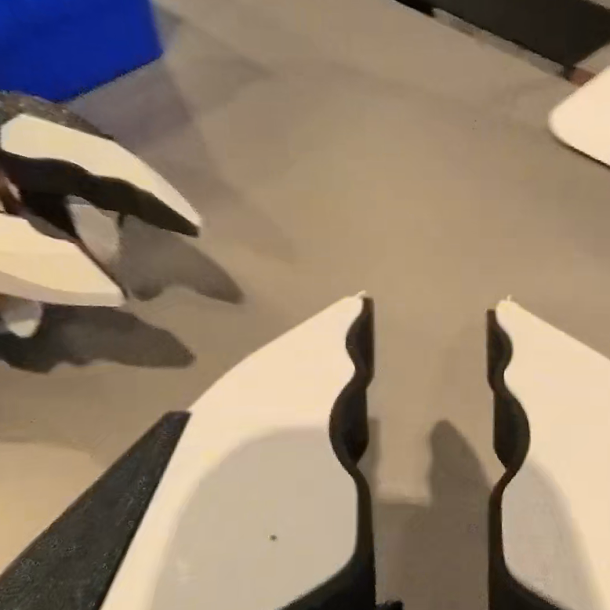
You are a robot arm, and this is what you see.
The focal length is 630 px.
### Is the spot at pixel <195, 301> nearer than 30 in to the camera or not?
yes

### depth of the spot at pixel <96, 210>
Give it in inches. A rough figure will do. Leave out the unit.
12

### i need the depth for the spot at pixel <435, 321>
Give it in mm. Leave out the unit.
325

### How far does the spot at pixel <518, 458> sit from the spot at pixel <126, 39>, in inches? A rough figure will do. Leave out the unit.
19

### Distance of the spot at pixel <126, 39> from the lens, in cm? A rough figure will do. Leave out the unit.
50

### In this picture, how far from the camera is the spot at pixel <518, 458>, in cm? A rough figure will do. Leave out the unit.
9

